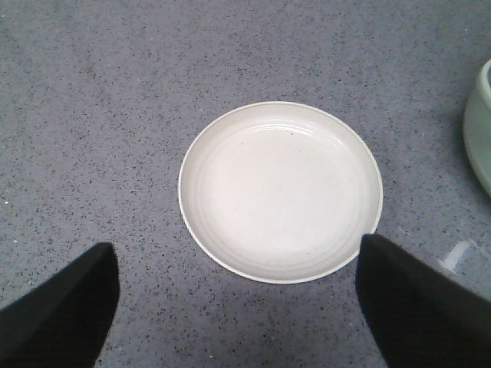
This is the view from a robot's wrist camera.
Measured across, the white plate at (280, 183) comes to 19 cm.
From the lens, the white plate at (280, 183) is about 39 cm away.
